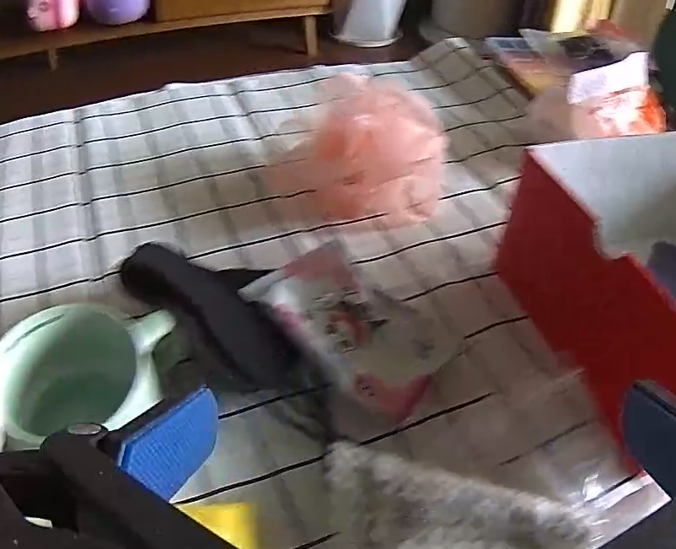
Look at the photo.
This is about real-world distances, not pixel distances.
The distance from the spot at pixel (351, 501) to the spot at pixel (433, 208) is 0.28 m.
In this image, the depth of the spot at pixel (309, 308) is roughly 0.41 m.
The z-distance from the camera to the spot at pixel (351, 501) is 0.30 m.
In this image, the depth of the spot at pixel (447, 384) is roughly 0.39 m.
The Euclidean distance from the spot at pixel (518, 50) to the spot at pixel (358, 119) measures 0.34 m.
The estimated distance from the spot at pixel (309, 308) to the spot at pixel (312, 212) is 0.13 m.
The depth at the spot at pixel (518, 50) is 0.70 m.
